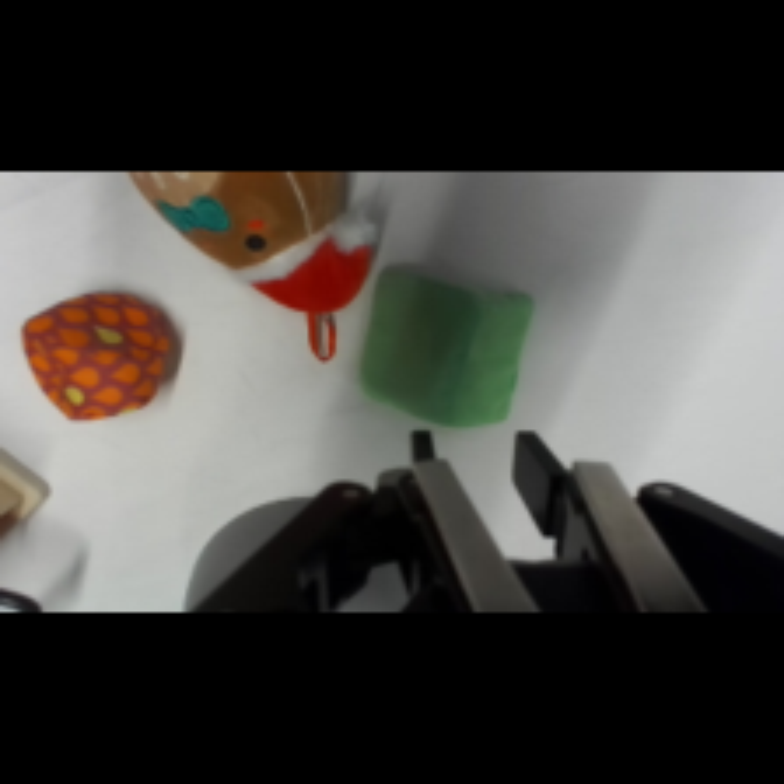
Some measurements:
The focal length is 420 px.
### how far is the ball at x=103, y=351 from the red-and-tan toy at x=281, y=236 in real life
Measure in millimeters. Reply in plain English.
The segment joining the red-and-tan toy at x=281, y=236 and the ball at x=103, y=351 has a length of 110 mm.

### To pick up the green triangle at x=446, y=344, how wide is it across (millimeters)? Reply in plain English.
The width of the green triangle at x=446, y=344 is 93 mm.

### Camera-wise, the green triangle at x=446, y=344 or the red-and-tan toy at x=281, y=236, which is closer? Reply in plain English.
Of the green triangle at x=446, y=344 and the red-and-tan toy at x=281, y=236, the lower depth value goes to the red-and-tan toy.

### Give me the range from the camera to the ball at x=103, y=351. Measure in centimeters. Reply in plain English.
From the viewpoint of this photo, the ball at x=103, y=351 is 21.3 cm away.

